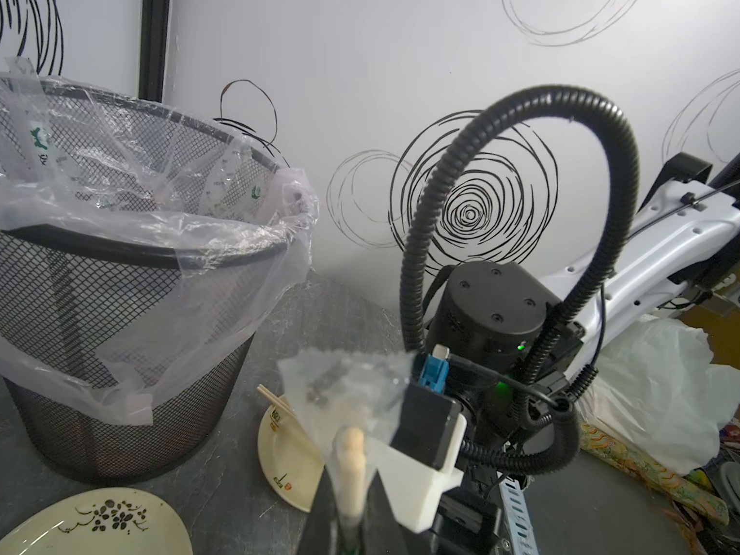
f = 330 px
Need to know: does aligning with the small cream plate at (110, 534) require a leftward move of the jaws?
Yes.

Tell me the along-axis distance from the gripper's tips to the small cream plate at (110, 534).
~4.0 inches.

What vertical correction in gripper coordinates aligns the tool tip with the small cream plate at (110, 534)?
Down 8.4 inches.

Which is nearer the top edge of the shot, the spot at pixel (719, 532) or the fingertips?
The fingertips.

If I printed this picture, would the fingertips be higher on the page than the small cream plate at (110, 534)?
Yes.

